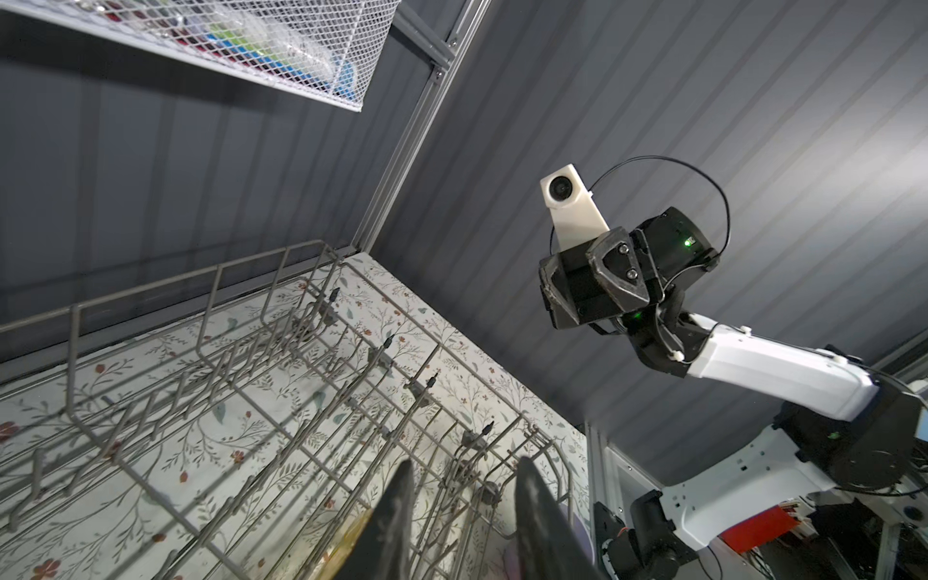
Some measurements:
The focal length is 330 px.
Prompt: if the hand moves 28 centimeters straight ahead, does it still fall short of the dish rack at (288, 502)
[A] No [B] Yes
Response: A

Prompt: Align with the dish rack at (288, 502): left or right?
[A] left [B] right
Response: A

Prompt: In the gripper's frame, what's the up/down move from the current aim to the dish rack at (288, 502)?
[A] down 27.0 centimeters [B] up 27.0 centimeters
Response: A

